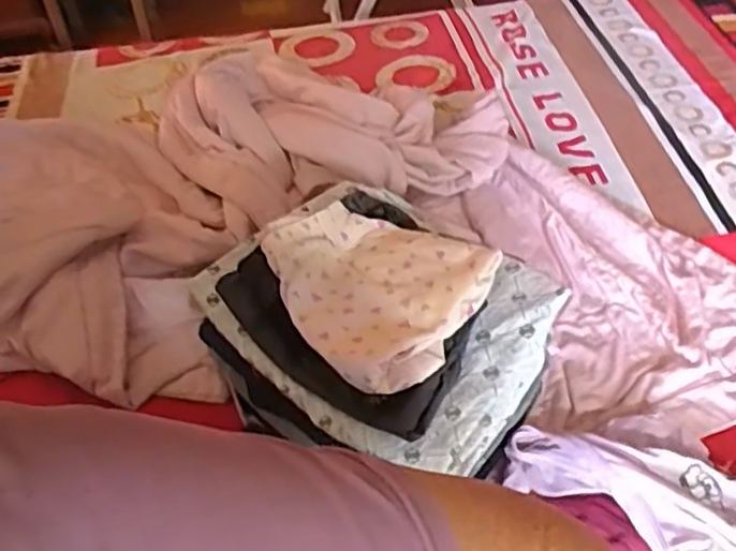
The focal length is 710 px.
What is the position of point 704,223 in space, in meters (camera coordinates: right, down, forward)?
(0.489, -0.076, 1.035)

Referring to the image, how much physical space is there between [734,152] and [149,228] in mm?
895

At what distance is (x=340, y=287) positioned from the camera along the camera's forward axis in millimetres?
631

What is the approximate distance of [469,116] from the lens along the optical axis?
1091 mm

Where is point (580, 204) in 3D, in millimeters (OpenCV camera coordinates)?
(307, -103, 1025)

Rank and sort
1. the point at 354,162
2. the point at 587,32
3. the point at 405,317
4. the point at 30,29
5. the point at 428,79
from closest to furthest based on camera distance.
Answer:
the point at 405,317, the point at 354,162, the point at 428,79, the point at 587,32, the point at 30,29

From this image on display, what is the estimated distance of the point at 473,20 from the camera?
1438 millimetres

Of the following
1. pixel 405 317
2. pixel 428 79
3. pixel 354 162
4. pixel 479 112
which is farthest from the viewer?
pixel 428 79

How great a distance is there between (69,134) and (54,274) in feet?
0.930

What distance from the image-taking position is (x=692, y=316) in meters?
0.869

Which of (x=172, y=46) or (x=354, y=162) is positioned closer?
(x=354, y=162)

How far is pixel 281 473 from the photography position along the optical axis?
0.223 meters

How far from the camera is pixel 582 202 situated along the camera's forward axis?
1031 millimetres

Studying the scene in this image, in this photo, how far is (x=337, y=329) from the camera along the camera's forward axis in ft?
1.948

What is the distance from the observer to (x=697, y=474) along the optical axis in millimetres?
692

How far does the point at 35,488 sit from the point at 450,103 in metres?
1.163

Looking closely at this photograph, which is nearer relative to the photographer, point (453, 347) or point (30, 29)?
point (453, 347)

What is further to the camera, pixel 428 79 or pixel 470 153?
pixel 428 79

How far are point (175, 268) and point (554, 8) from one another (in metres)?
1.017

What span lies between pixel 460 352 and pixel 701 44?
103.6 cm

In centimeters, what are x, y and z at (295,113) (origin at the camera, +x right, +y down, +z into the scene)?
(-10.8, -24.2, 106.2)

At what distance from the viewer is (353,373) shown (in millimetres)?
549

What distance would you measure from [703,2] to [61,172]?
4.104 feet
